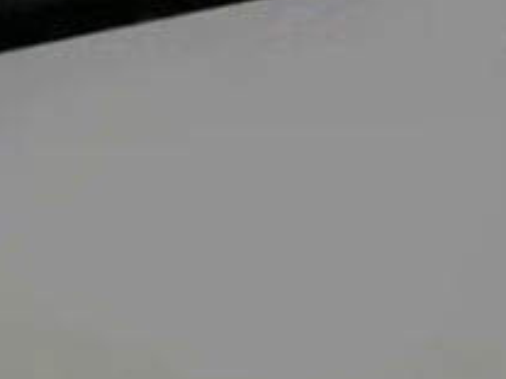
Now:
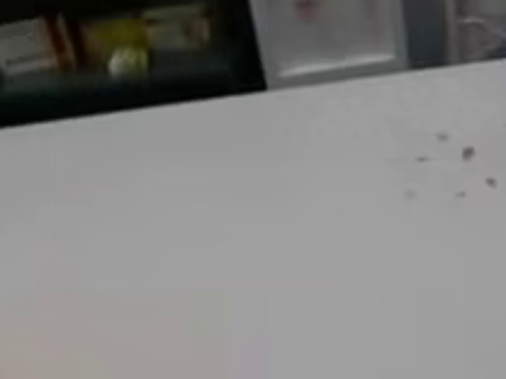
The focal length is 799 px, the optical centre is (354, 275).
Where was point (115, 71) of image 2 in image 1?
out of view
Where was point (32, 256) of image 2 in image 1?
[151, 163]
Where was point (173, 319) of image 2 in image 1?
[297, 225]
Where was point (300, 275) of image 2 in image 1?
[421, 176]
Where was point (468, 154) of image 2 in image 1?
out of view
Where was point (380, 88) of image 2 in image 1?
out of view
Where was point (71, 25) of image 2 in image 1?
out of view
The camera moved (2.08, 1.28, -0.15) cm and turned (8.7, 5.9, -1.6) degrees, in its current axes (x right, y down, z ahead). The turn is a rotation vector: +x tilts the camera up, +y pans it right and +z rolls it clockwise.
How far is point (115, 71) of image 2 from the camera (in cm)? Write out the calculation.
Match in image 1: out of view, so can't triangulate
Depth ≈ 174.8 cm
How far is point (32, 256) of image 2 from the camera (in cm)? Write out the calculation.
Match in image 1: (151, 163)
Lens distortion: small
Corrected for the turn = (151, 163) rotated by (-8.7, -5.9, 1.6) degrees = (65, 277)
Parallax in x = 65 - 32 = 33 px
Pixels from centre = 65 - 354 = -289 px
Depth = (focal length · move right - pixels from centre · move ahead) / parallax = (799 · 2.08 - (-289) · (-0.15)) / 33 = (1661.92 - 43.35) / 33 = 1618.57 / 33 = 49.0 cm
